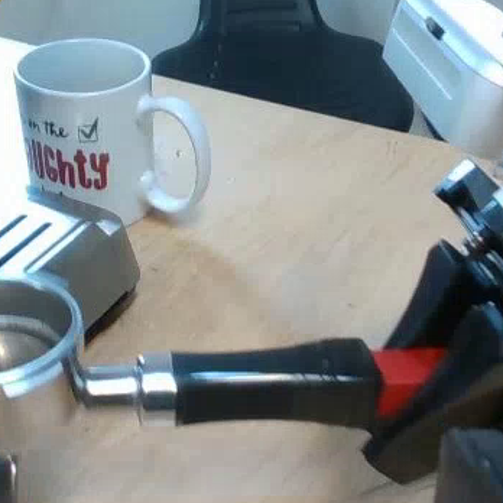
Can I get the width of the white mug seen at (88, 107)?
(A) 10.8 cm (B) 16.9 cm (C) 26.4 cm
A
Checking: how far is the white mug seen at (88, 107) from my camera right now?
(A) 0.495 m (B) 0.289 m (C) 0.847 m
A
